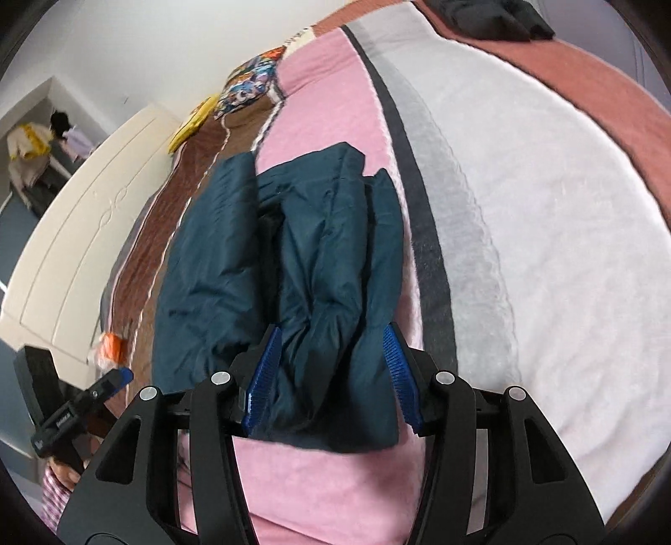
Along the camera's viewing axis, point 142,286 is 63 cm out.
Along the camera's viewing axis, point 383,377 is 16 cm out.
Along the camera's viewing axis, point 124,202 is 97 cm out.
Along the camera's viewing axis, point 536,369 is 14 cm out.
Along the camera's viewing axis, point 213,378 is 7 cm out.
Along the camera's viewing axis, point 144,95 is 108 cm out.
